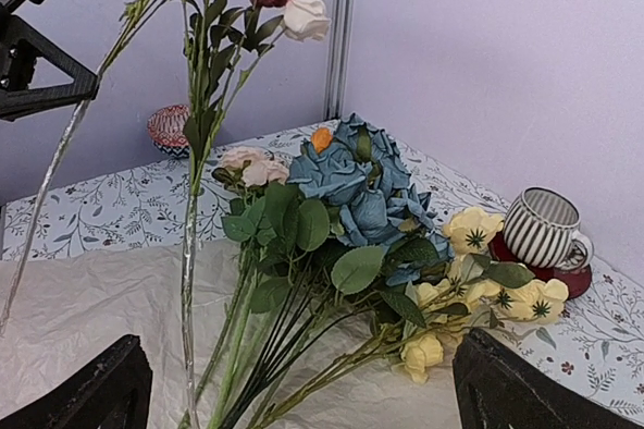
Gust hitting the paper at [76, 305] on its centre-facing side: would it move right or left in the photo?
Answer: left
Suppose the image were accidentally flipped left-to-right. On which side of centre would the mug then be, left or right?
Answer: left
